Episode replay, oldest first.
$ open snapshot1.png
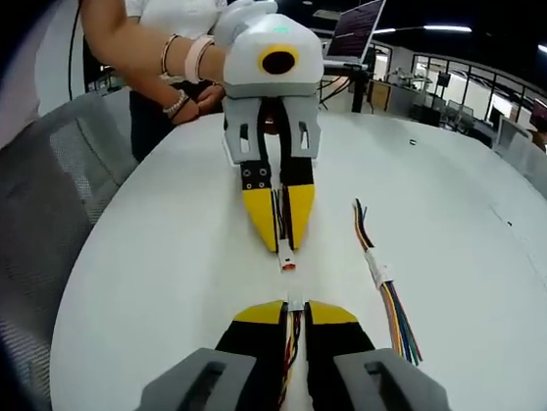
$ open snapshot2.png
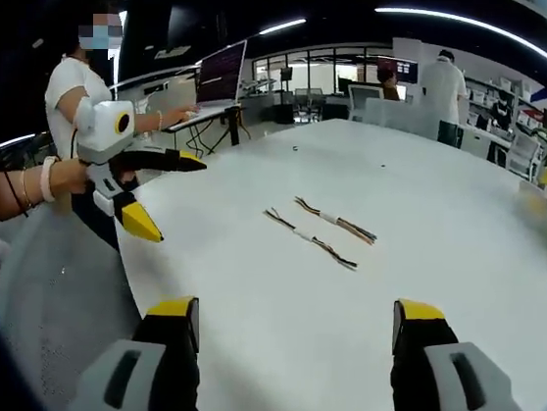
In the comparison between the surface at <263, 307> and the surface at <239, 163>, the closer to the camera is the surface at <263, 307>.
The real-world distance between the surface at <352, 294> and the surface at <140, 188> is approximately 58.5 cm.
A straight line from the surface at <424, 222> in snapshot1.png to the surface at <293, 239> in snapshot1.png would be 14.9 cm long.
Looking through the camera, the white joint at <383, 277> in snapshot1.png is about 12.2 cm away.
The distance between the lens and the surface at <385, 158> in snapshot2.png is 53.6 cm.
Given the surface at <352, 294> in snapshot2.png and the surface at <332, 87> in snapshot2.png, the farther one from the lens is the surface at <332, 87> in snapshot2.png.
